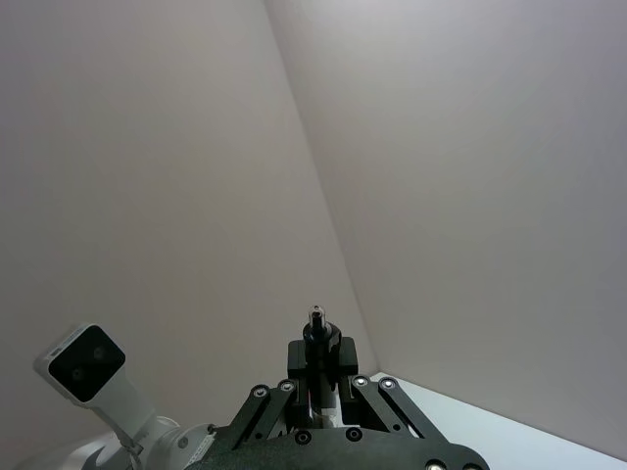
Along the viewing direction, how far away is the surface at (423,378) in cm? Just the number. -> 81.4
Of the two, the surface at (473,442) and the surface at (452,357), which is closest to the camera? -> surface at (473,442)
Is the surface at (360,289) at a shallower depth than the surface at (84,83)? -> Nope
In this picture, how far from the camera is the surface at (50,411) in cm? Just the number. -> 66.0
